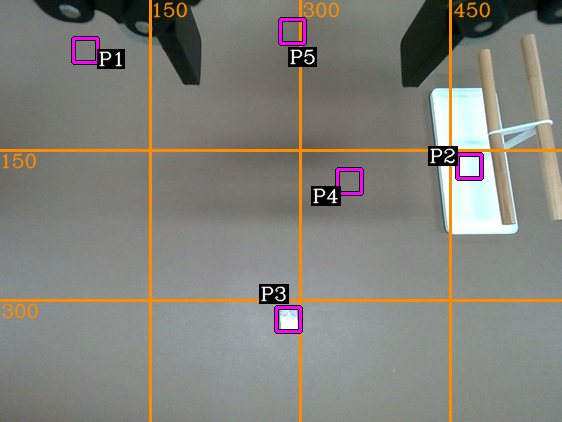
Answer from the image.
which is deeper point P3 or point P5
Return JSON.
{"estimate": "point P5"}
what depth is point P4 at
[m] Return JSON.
{"estimate_m": 0.527}
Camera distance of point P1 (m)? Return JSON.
{"estimate_m": 0.572}
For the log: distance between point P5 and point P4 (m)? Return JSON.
{"estimate_m": 0.281}
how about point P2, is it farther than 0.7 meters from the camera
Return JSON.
{"estimate": false}
